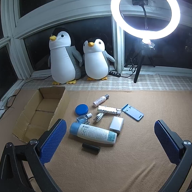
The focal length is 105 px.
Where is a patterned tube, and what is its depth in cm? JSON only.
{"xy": [109, 109], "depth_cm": 36.1}
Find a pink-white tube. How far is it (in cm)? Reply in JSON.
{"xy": [100, 100], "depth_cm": 39.8}
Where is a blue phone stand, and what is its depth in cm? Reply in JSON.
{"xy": [132, 112], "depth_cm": 36.1}
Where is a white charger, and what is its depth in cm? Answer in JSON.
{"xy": [117, 124], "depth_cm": 30.7}
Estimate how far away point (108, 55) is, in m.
0.486
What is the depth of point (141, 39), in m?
0.440
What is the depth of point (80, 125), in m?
0.299
